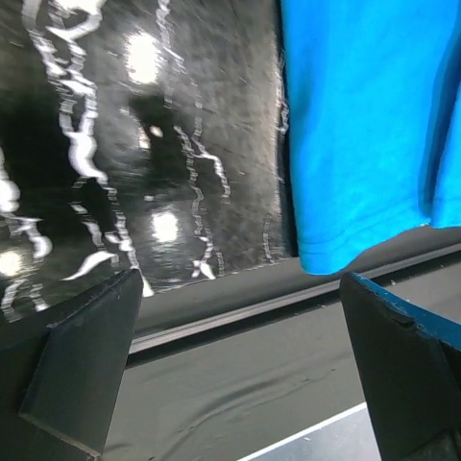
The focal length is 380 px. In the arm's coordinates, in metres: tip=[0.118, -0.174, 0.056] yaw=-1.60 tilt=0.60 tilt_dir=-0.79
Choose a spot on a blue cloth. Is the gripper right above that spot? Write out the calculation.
Blue cloth: at (420, 100)
Spot straight below the gripper: (200, 234)
Error right in the image ≈ 0.129 m
Error up in the image ≈ 0.061 m
Image right, in the arm's axes = (cos(yaw), sin(yaw)) = (cos(-1.60), sin(-1.60)) = (-0.029, -1.000)
Image up, in the arm's axes = (-sin(yaw), cos(yaw)) = (1.000, -0.029)
Move = error right × image right + error up × image up = 0.129 × (-0.029, -1.000) + 0.061 × (1.000, -0.029) = (0.057, -0.131) m
New position = tip + move = (0.118, -0.174) + (0.057, -0.131) = (0.175, -0.305) m
Length of the move = √(0.057² + (-0.131)²) = 0.143 m
Lined up (within 0.02 m)? 0.143 ≥ 0.02, so no
